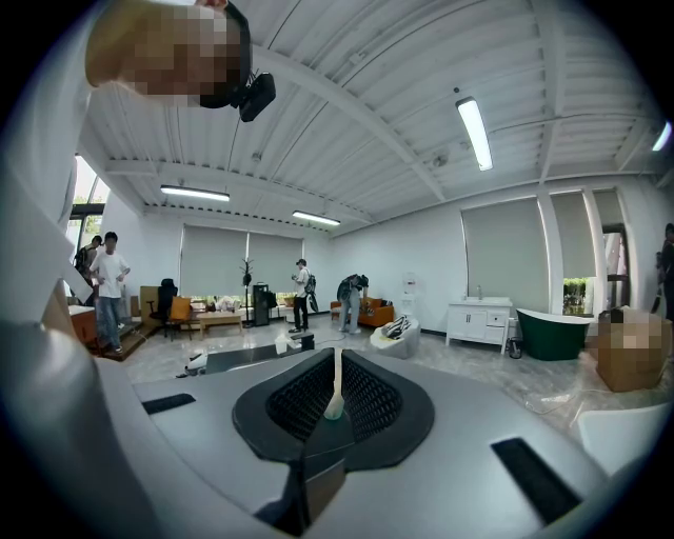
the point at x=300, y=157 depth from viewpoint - 191.6 cm
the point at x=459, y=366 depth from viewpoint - 157.8 cm
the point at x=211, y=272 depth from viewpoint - 340.5 cm
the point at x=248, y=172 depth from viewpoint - 208.4 cm
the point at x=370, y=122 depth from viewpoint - 120.9 cm
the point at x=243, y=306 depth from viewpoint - 381.9 cm
